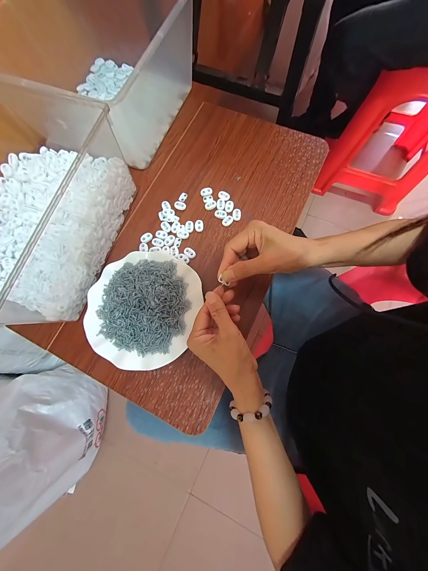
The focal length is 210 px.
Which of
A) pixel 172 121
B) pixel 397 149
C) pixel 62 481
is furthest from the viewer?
pixel 397 149

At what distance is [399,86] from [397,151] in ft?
1.852

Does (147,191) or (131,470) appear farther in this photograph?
(131,470)

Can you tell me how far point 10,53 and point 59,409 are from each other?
2.736 feet

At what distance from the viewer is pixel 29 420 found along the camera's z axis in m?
0.554

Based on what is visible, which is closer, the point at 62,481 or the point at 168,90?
the point at 168,90

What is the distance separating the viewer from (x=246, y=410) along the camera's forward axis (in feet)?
0.777

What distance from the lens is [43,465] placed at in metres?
0.497

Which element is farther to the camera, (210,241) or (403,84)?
(403,84)

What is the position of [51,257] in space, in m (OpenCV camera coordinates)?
(-0.267, -0.046, 0.340)

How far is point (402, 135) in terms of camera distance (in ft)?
3.116

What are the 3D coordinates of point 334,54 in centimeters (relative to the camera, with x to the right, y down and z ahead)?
(31.6, -60.4, 54.1)

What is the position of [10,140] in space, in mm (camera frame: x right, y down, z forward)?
(-413, -295, 419)

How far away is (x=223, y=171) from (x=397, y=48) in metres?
0.543

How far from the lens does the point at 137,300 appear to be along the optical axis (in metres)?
0.331

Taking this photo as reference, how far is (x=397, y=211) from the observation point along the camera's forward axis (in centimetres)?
88.6

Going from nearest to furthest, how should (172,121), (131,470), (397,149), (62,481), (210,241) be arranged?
(210,241) < (172,121) < (62,481) < (131,470) < (397,149)

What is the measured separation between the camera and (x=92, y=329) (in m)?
0.326

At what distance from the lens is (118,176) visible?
34.3 centimetres

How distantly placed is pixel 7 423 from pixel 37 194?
59.5 centimetres

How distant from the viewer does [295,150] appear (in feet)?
1.379

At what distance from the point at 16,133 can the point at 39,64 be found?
153mm

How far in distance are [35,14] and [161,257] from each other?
525 millimetres
